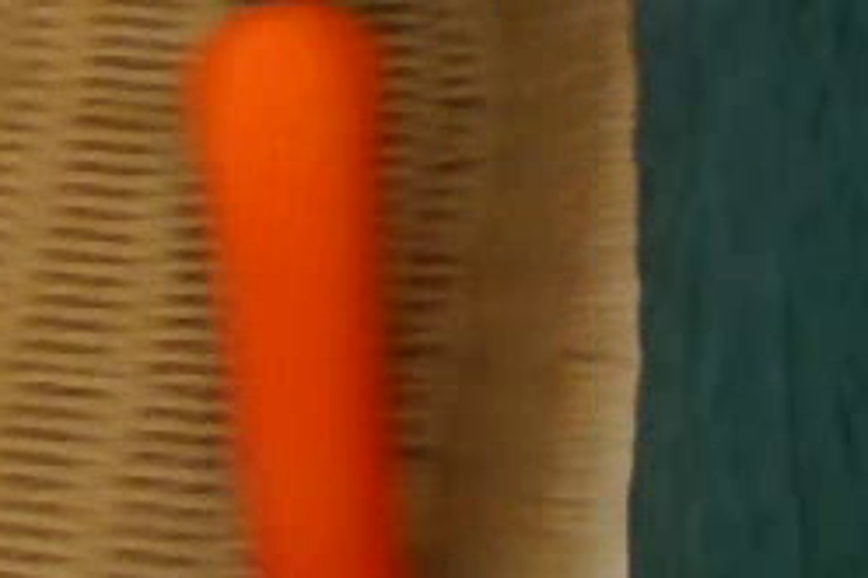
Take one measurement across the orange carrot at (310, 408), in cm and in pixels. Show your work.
Actual size: about 3.0 cm
Endpoints: (237, 413), (391, 404)
Apparent size = sqrt((391 - 237)^2 + (413 - 404)^2) = 154 px
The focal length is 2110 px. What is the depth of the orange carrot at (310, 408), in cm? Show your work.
Distance from the camera = focal length * actual size / apparent size = 2110 * 3.0 / 154 = 41.1 cm
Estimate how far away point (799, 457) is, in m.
0.18
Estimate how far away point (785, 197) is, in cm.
18.9
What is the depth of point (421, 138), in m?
0.45
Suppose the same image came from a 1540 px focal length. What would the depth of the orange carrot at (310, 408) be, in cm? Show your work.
Distance from the camera = focal length * actual size / apparent size = 1540 * 3.0 / 154 = 30.0 cm
